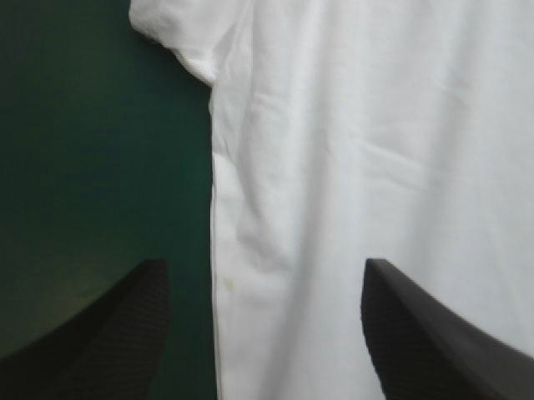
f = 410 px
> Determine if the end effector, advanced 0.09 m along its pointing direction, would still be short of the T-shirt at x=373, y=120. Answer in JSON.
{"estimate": true}
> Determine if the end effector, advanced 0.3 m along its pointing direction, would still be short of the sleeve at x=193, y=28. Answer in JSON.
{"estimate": false}
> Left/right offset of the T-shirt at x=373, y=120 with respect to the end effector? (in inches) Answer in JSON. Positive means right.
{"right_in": 2.3}
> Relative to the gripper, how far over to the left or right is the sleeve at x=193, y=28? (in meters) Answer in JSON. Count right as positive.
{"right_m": -0.040}
